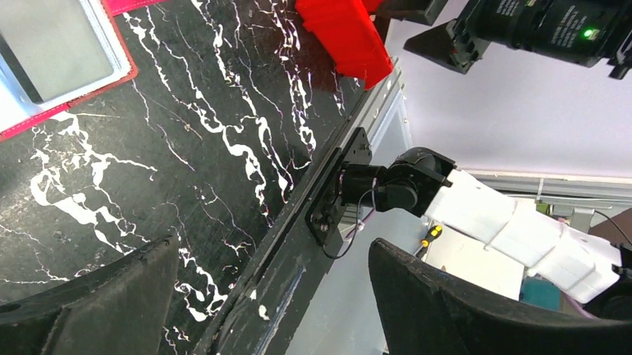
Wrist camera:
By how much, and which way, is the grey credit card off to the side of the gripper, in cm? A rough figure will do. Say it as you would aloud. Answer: Left: thirteen centimetres.
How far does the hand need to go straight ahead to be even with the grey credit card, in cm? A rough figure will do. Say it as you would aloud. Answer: Twelve centimetres.
